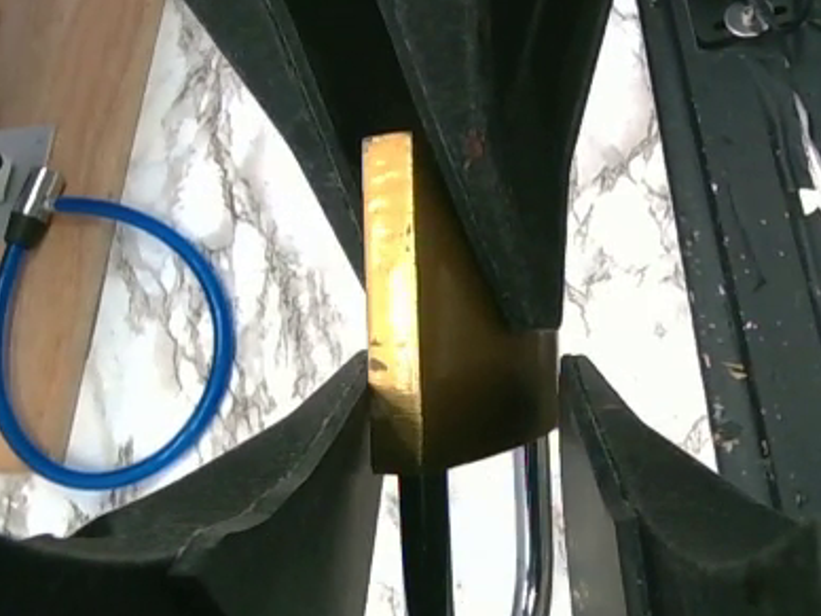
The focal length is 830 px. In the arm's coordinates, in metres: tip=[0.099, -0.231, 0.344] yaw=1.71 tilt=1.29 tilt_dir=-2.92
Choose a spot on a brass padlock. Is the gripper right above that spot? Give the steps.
Brass padlock: pixel (464, 388)
Where the gripper would land: (473, 377)
Gap right in the picture ≈ 0.005 m
Gap up in the picture ≈ -0.007 m
Picture right, in the arm's axes = (cos(yaw), sin(yaw)) = (cos(1.71), sin(1.71)) = (-0.139, 0.990)
Picture up, in the arm's axes = (-sin(yaw), cos(yaw)) = (-0.990, -0.139)
Move = gap right × picture right + gap up × picture up = 0.005 × (-0.139, 0.990) + (-0.007) × (-0.990, -0.139) = (0.006, 0.006) m
New position = tip + move = (0.099, -0.231) + (0.006, 0.006) = (0.105, -0.225) m
Length of the move = √(0.006² + 0.006²) = 0.008 m
Lined up (within 0.02 m)? 0.008 < 0.02, so yes
